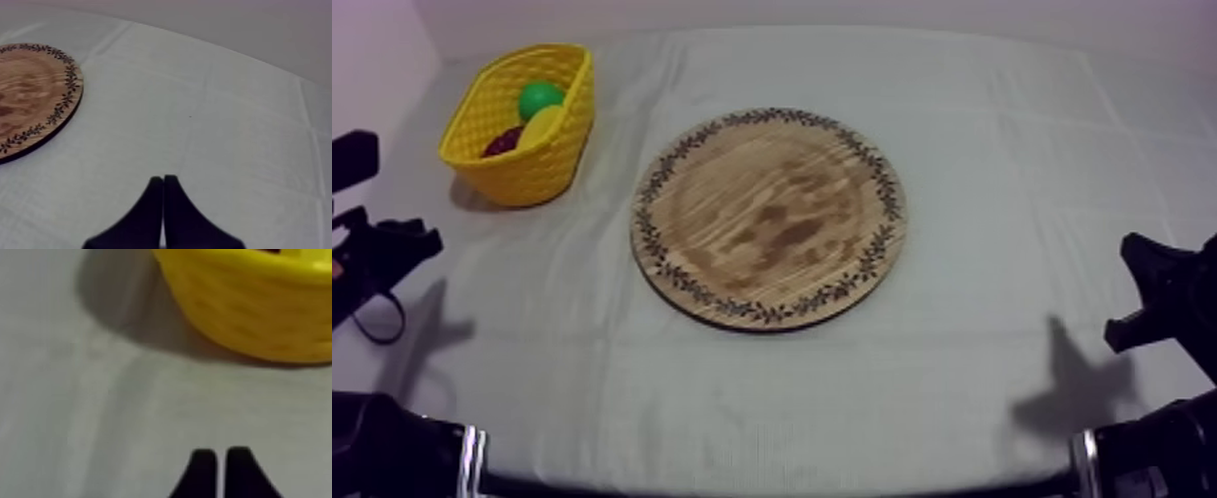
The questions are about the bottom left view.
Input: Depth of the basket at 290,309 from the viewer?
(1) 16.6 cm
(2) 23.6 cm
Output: 2
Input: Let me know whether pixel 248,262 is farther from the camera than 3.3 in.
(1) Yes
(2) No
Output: 1
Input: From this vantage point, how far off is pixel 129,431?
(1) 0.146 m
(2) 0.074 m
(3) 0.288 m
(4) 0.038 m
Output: 3
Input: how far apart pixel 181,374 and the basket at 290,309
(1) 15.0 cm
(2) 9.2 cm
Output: 2
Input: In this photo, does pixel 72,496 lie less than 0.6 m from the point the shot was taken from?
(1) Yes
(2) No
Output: 1
